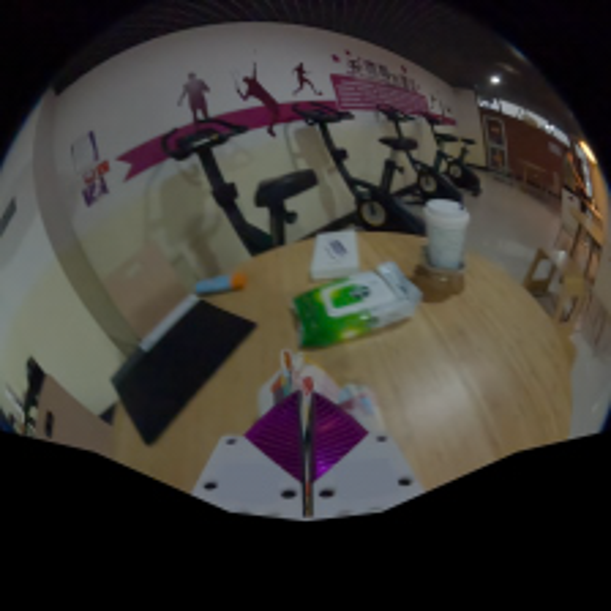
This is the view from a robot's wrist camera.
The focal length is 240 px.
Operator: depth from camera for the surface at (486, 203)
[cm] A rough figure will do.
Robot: 265
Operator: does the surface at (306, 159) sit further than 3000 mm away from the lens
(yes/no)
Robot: No.
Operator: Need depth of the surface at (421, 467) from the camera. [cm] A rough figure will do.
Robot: 21
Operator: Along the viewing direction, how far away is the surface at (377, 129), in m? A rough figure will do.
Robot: 2.35
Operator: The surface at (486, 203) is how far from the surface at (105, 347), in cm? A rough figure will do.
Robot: 479
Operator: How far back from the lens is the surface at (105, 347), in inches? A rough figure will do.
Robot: 42
